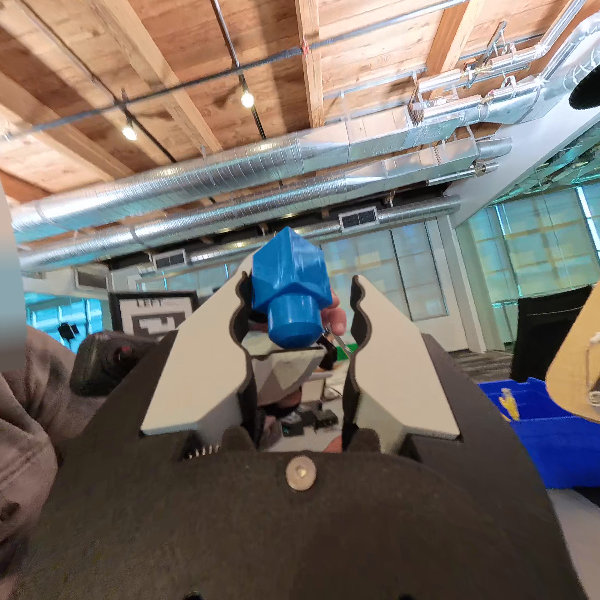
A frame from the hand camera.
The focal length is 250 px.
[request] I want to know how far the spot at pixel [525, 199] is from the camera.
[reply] 4.955 m
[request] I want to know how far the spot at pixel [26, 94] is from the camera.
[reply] 2.170 m
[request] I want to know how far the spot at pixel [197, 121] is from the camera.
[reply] 2.580 m
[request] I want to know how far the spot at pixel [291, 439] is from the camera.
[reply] 0.696 m
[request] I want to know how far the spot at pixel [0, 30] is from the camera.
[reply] 1.774 m
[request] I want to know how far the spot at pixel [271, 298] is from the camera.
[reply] 0.123 m
